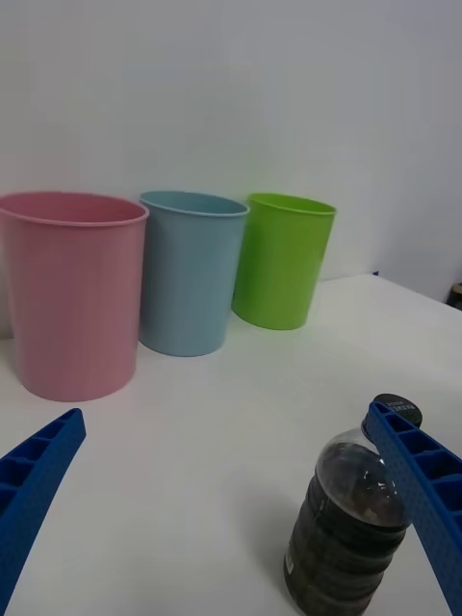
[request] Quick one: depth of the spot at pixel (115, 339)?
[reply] Somewhere near 453 mm.
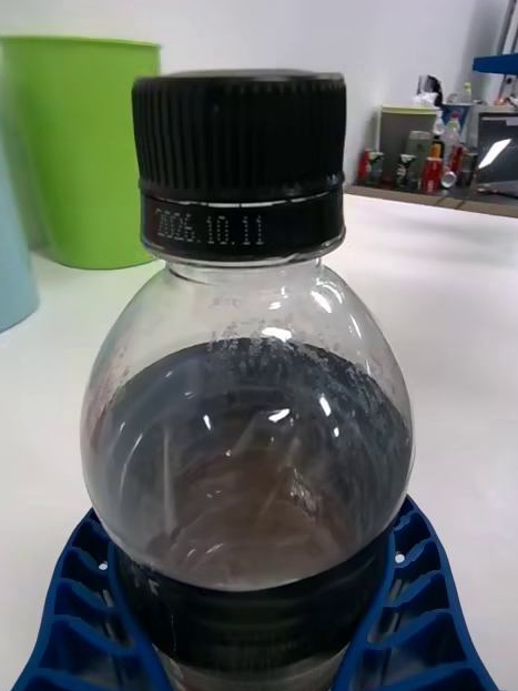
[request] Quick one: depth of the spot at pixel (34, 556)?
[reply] Somewhere near 202 mm.
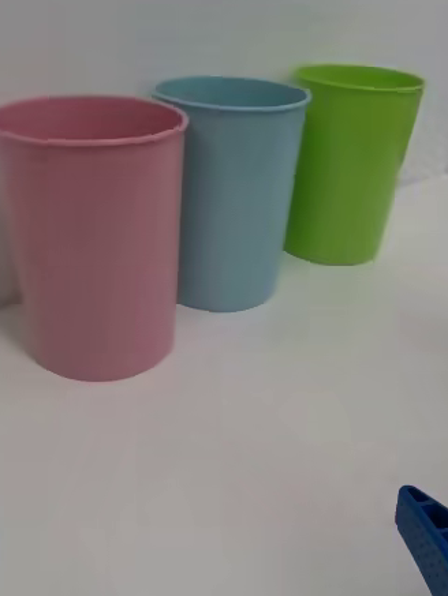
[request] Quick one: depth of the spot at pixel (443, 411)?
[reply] Somewhere near 495 mm.
